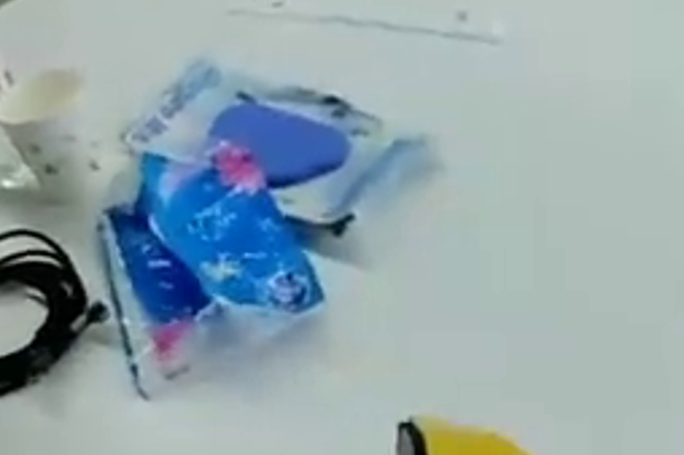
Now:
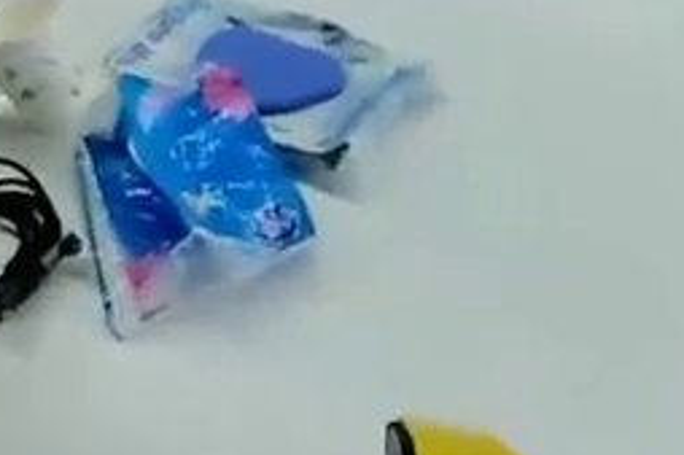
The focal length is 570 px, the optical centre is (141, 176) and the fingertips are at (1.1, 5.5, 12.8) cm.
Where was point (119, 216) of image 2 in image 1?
[142, 285]
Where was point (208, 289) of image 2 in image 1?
[228, 351]
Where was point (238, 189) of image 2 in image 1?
[252, 259]
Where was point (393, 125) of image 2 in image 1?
[396, 194]
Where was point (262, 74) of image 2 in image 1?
[270, 147]
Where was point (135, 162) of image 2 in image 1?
[156, 235]
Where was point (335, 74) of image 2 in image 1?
[339, 145]
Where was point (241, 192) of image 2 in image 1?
[255, 261]
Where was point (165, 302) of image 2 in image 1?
[188, 364]
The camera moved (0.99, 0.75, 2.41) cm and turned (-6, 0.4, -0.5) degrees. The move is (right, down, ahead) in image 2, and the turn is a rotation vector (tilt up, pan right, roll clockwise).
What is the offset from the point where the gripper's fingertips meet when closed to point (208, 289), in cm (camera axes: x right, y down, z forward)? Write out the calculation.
In image 1: (228, 351)
Lens distortion: too large to triangulate
Depth by eye ≈ 26.5 cm
Right of the camera ≈ 3.2 cm
Down from the camera ≈ 5.4 cm
Offset = (right, down, depth) − fingertips = (3.2, 5.4, 26.5) − (1.1, 5.5, 12.8) = (2.1, -0.1, 13.7) cm
Between the fingers? no
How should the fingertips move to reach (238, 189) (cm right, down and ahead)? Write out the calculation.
In image 1: (252, 259)
Lens distortion: too large to triangulate
Depth by eye ≈ 27.3 cm
Right of the camera = (x − centre x) × depth ÷ focal length = (238 − 141) × 27.3 ÷ 570 = 4.6 cm
Down from the camera = (y − centre y) × depth ÷ focal length = (189 − 176) × 27.3 ÷ 570 = 0.6 cm
Offset = (right, down, depth) − fingertips = (4.6, 0.6, 27.3) − (1.1, 5.5, 12.8) = (3.5, -4.9, 14.5) cm
Between the fingers? no
